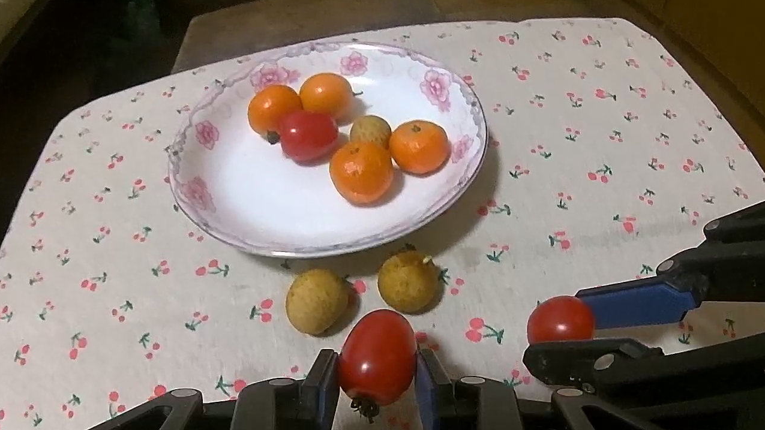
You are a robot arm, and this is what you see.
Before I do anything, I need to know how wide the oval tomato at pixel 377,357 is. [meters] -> Around 0.033 m
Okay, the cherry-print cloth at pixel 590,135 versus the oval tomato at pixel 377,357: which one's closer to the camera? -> The oval tomato
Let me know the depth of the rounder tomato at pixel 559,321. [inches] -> Around 6.5 in
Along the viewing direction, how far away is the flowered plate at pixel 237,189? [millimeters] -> Around 256 mm
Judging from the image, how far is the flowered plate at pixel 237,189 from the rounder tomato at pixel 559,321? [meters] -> Around 0.191 m
